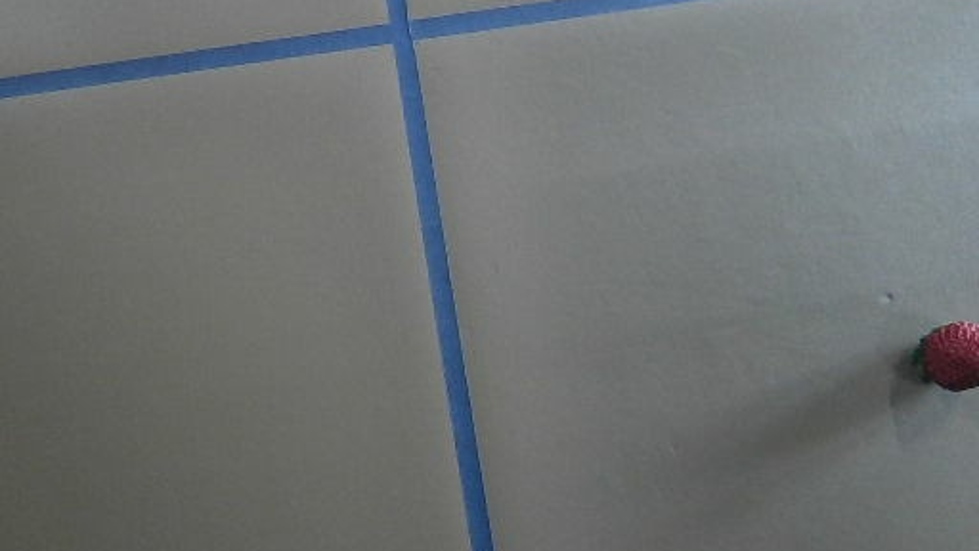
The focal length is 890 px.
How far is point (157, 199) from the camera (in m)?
0.416
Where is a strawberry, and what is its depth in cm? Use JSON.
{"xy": [947, 354], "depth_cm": 39.0}
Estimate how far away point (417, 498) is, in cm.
40.4
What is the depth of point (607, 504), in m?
0.405
